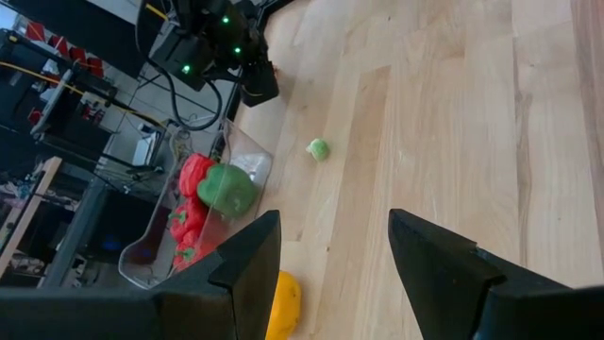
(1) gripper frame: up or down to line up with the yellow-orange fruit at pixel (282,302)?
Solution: Move the gripper down.
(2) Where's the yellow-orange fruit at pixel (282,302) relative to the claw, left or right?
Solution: Left, judging by the image.
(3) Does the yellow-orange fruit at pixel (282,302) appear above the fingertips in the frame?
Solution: No.
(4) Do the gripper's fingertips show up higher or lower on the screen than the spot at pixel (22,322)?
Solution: The gripper's fingertips are higher in the camera image.
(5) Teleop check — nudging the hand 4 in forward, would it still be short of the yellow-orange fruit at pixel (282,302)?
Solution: yes
